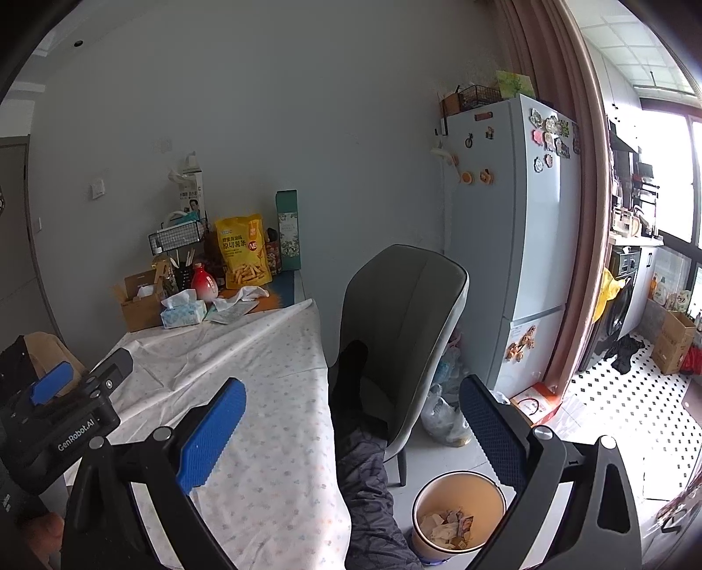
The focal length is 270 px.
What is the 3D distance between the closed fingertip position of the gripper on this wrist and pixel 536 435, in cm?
8.9

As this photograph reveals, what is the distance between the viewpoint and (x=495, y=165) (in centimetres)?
82.3

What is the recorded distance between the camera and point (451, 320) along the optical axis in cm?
55.5

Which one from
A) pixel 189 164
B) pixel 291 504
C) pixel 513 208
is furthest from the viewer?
pixel 189 164

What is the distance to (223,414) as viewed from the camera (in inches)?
3.55

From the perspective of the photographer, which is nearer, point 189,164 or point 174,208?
point 189,164

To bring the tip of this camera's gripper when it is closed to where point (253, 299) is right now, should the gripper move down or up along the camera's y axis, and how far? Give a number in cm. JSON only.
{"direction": "up", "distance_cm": 4.0}

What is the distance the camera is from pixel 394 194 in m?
1.199

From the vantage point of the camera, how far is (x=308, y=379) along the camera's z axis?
0.516 meters

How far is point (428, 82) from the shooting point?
0.983 m

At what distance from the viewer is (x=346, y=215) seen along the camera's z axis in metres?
1.207

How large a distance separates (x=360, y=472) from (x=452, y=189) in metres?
1.180

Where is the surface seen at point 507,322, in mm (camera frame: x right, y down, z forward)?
(629, 87, 949)

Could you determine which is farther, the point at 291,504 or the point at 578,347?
the point at 578,347

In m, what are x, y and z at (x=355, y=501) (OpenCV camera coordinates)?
(0.008, 0.365, 0.390)

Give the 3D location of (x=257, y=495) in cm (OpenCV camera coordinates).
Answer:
(-12.8, 26.6, 28.2)

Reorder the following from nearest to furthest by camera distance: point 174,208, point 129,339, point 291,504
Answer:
1. point 291,504
2. point 129,339
3. point 174,208

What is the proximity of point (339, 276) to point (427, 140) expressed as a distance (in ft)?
2.659

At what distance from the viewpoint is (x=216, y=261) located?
1.087 metres

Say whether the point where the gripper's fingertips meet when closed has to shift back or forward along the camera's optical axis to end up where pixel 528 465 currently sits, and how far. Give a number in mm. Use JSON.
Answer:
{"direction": "back", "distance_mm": 73}

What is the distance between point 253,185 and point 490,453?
1.250m

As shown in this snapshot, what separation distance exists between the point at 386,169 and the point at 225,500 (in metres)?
1.297

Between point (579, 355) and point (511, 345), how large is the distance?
49.0cm

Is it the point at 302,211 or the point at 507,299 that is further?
the point at 302,211

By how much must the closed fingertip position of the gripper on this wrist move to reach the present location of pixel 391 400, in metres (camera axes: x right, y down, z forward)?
(0.128, 0.281, 0.679)

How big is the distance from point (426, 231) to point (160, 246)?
1.258 metres

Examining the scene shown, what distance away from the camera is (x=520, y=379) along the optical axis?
1.111m
